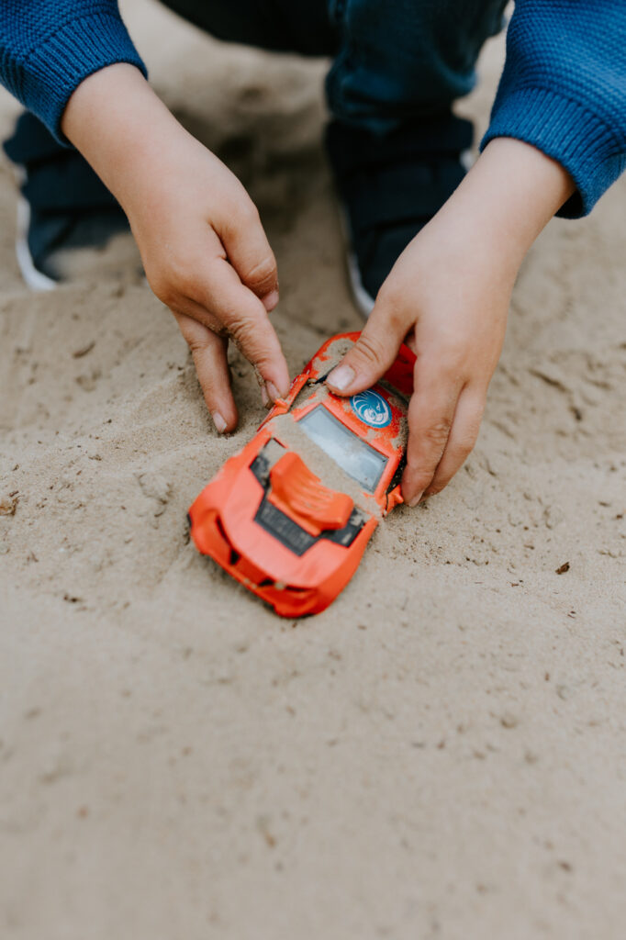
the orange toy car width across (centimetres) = 5.6
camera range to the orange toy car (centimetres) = 28.7
